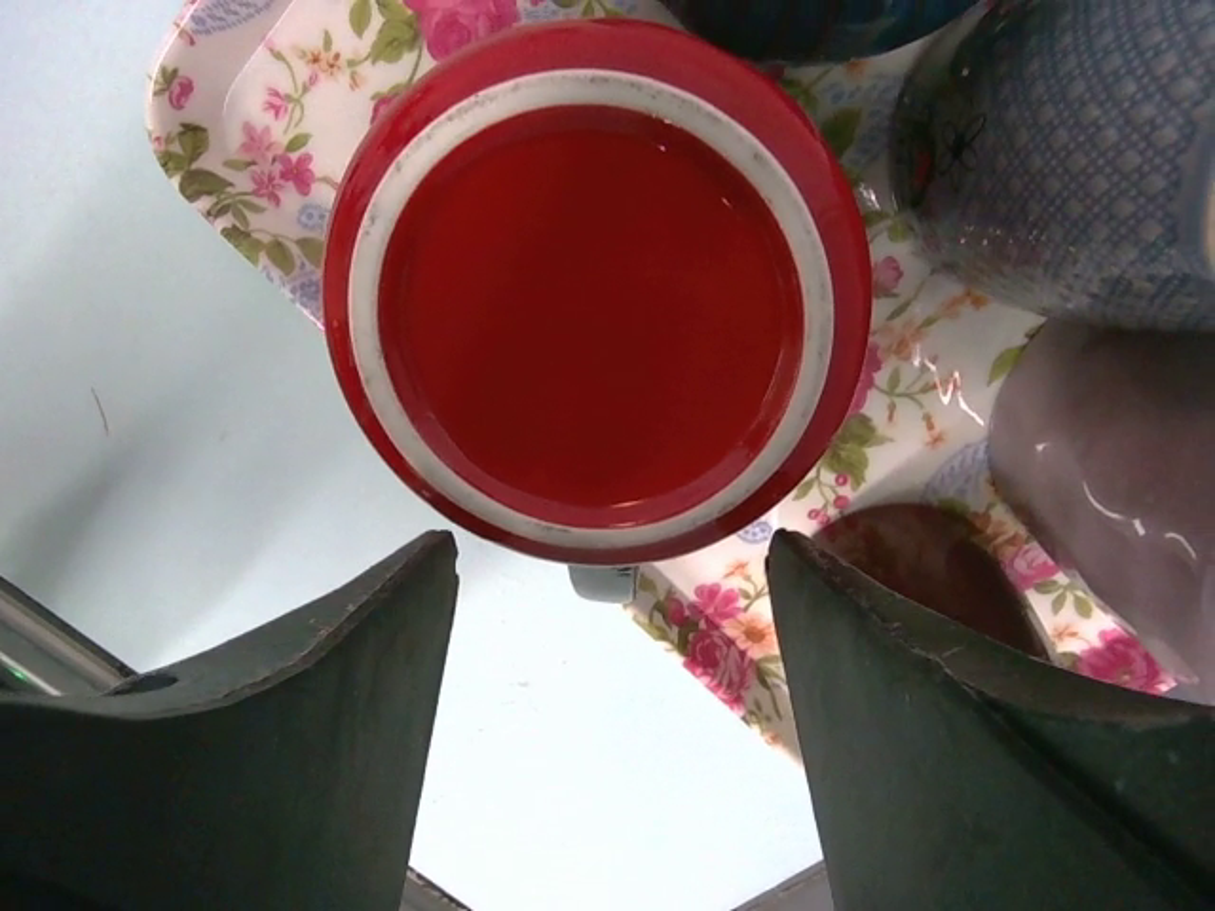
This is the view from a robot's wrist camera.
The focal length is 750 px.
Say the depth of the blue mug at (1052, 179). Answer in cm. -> 11.4 cm
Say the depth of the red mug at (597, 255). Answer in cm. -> 10.6 cm
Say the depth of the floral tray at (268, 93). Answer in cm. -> 17.6 cm
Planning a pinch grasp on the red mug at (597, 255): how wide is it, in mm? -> 79 mm
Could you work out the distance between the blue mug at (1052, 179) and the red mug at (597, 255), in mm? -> 73 mm
